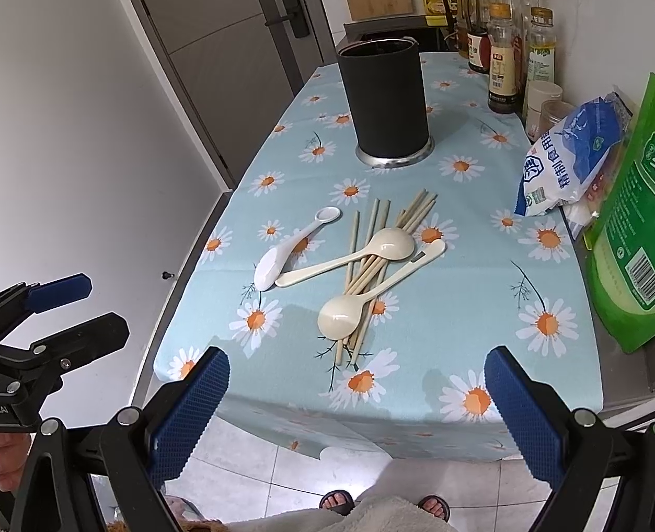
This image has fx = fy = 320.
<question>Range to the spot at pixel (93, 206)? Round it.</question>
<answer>115 cm</answer>
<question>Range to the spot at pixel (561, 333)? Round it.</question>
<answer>23 cm</answer>
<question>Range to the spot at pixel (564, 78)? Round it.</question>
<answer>32 cm</answer>
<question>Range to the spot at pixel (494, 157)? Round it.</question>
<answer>39 cm</answer>
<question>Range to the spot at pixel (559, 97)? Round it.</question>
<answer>30 cm</answer>
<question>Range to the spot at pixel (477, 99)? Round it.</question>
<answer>49 cm</answer>
